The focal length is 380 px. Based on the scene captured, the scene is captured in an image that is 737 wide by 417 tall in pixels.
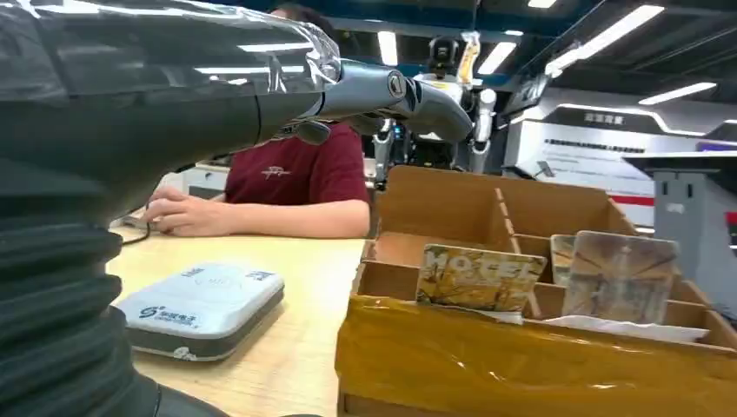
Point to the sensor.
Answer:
(201,299)

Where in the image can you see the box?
(521, 356)

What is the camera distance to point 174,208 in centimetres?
50.5
